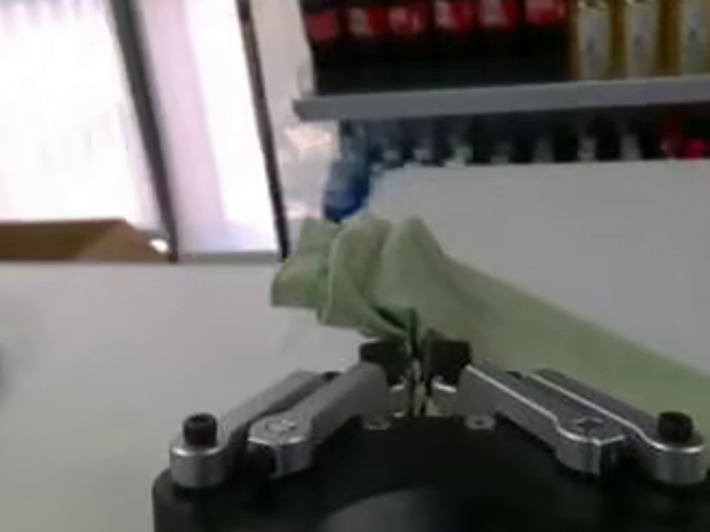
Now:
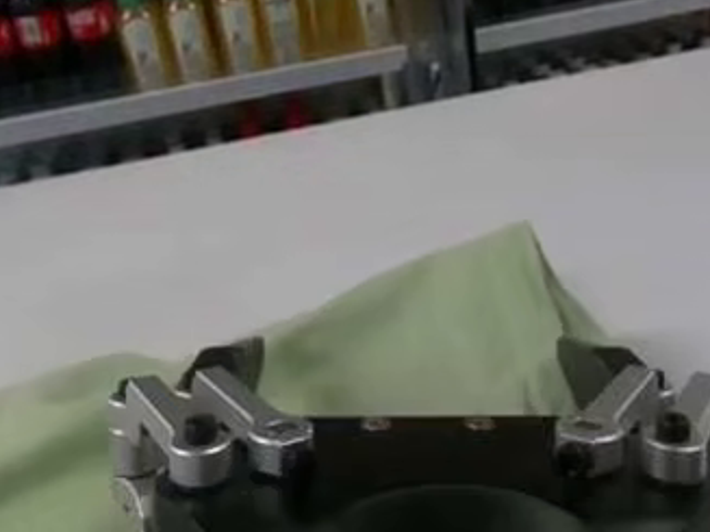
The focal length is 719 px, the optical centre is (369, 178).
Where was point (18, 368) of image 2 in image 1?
[677, 354]
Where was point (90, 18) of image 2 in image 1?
[548, 3]
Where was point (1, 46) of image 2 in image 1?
[462, 22]
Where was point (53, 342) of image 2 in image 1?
[699, 335]
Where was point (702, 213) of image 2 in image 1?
out of view
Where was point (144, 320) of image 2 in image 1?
out of view
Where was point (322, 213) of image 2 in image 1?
out of view
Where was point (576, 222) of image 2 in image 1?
out of view
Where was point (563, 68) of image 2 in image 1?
out of view
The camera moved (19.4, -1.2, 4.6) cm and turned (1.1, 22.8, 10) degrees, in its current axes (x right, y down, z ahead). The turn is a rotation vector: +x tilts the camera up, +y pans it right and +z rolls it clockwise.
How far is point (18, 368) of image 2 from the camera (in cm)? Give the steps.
Match in image 1: (677, 354)
Lens distortion: small
With the camera's turn undone = (677, 354) rotated by (-1.1, -22.8, -10) degrees = (400, 325)
Disparity in x = 400 - 18 = 382 px
Pixels from centre = 400 - 369 = 31 px
Depth = (focal length * move right - pixels from centre * move ahead) / disparity = (719 * 19.4 - 31 * 4.6) / 382 = (13948.6 - 142.6) / 382 = 13806 / 382 = 36.1 cm
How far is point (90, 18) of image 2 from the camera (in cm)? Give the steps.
Match in image 1: (548, 3)
Lens distortion: small
With the camera's turn undone = (548, 3) rotated by (-1.1, -22.8, -10) degrees = (227, 16)
Disparity in x = 227 - 90 = 137 px
Pixels from centre = 227 - 369 = -142 px
Depth = (focal length * move right - pixels from centre * move ahead) / disparity = (719 * 19.4 - (-142) * 4.6) / 137 = (13948.6 - (-653.2)) / 137 = 14601.8 / 137 = 106.6 cm
